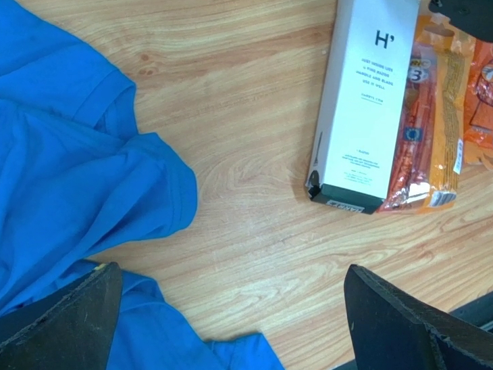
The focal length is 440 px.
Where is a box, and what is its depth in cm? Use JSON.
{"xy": [377, 8], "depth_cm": 33.4}
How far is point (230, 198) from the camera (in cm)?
33.8
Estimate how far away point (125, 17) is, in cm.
31.6
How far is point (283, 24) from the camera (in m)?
0.349
